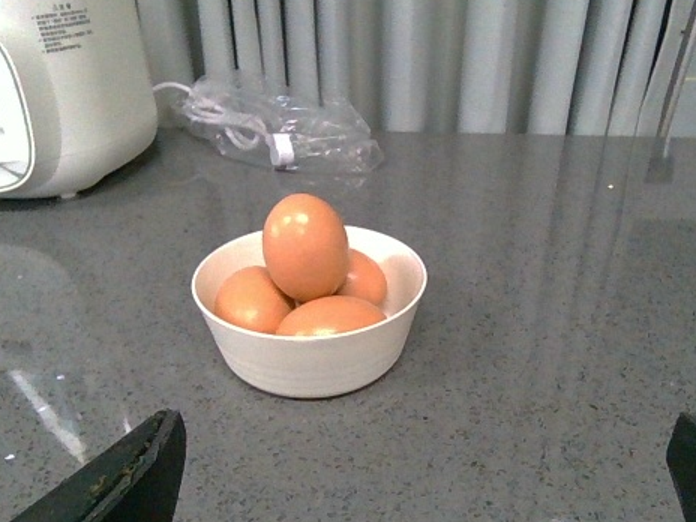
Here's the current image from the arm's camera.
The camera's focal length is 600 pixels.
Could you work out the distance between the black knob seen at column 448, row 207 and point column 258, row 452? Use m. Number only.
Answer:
not in the image
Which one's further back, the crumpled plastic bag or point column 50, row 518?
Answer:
crumpled plastic bag
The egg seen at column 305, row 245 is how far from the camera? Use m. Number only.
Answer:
0.282
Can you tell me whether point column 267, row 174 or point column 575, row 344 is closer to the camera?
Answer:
point column 575, row 344
